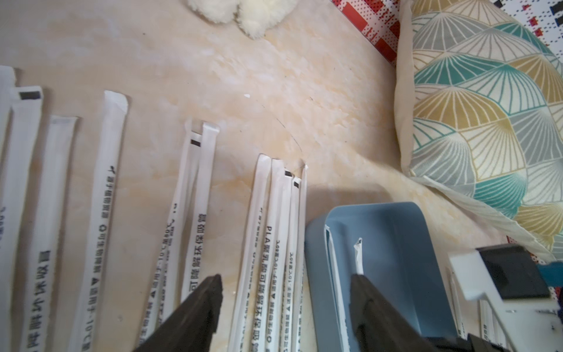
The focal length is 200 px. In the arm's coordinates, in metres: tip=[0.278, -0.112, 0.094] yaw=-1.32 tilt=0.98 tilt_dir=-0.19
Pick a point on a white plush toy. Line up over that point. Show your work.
White plush toy: pixel (261, 13)
Where the gripper would land: (230, 275)
Offset right in the picture: about 0.001 m
Offset up in the picture: about 0.260 m
Picture right, in the arm's axes = (cos(yaw), sin(yaw)) = (cos(-1.32), sin(-1.32)) = (0.248, -0.969)
Picture up, in the arm's axes = (-sin(yaw), cos(yaw)) = (0.969, 0.248)
Move = offset right * picture right + offset up * picture up = 0.001 * (0.248, -0.969) + 0.260 * (0.969, 0.248) = (0.252, 0.064) m
Goal = tip + move = (0.278, -0.112) + (0.252, 0.064) = (0.530, -0.048) m
Distance to move = sqrt(0.252^2 + 0.064^2) = 0.260 m
Lined up to begin with (within 0.02 m)? 0.260 >= 0.02, so no
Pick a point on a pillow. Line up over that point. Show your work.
Pillow: pixel (479, 88)
Where the gripper would land: (230, 275)
Offset right in the picture: about 0.253 m
Offset up in the picture: about 0.194 m
Picture right, in the arm's axes = (cos(yaw), sin(yaw)) = (cos(-1.32), sin(-1.32)) = (0.248, -0.969)
Picture up, in the arm's axes = (-sin(yaw), cos(yaw)) = (0.969, 0.248)
Move = offset right * picture right + offset up * picture up = 0.253 * (0.248, -0.969) + 0.194 * (0.969, 0.248) = (0.251, -0.197) m
Goal = tip + move = (0.278, -0.112) + (0.251, -0.197) = (0.529, -0.309) m
Distance to move = sqrt(0.251^2 + (-0.197)^2) = 0.319 m
Lined up to begin with (within 0.02 m)? 0.319 >= 0.02, so no
